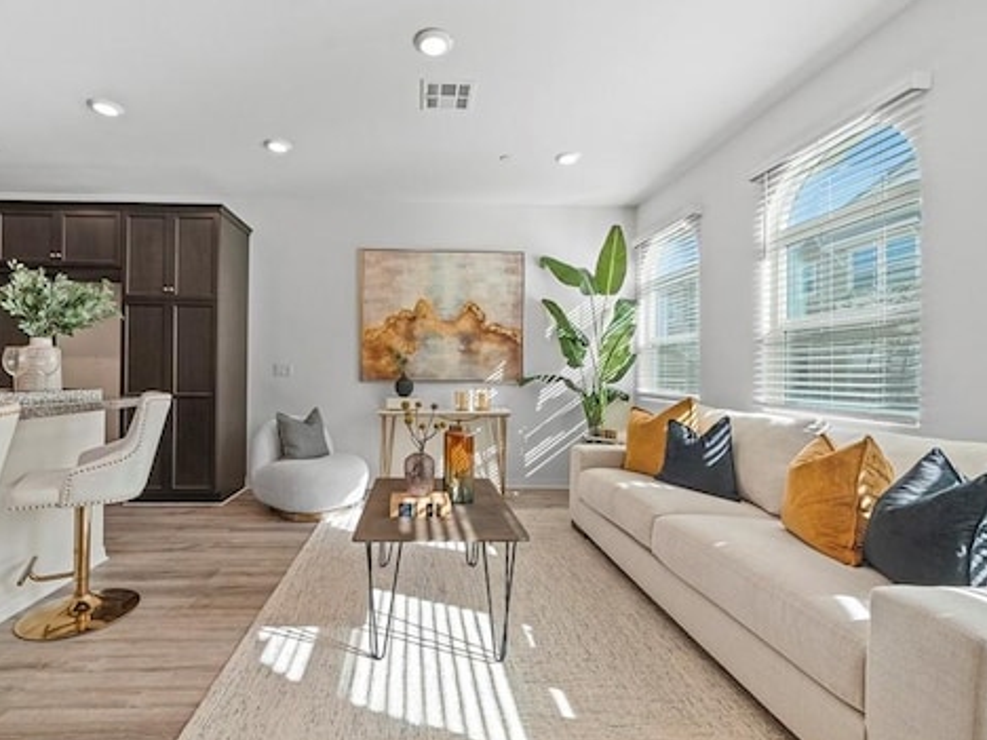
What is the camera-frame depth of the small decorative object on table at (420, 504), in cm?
246.5
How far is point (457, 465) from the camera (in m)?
2.721
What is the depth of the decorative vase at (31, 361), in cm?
259.6
